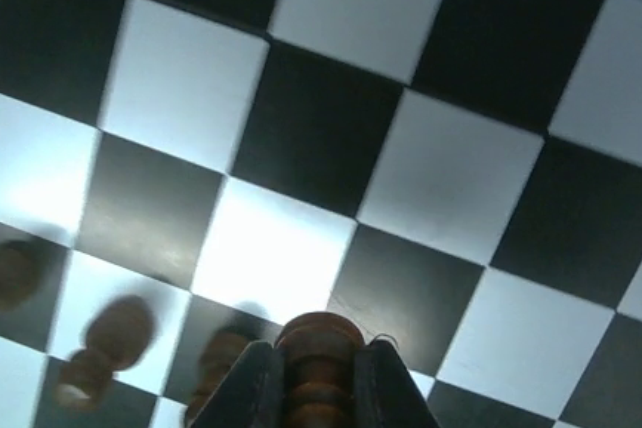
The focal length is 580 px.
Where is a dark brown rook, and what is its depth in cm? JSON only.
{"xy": [320, 344], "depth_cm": 9.3}
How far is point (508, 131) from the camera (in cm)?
12.5
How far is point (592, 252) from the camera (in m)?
0.130
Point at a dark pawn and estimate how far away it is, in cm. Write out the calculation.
Pixel: (119, 333)
Endpoints: (58, 402), (146, 306)
Apparent size = √((146 - 58)² + (402 - 306)²) = 130 px
Physical size ≈ 3.0 cm
Distance = focal length × physical size / apparent size = 580 × 3.0 / 130 = 13.4 cm
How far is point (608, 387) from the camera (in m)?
0.137
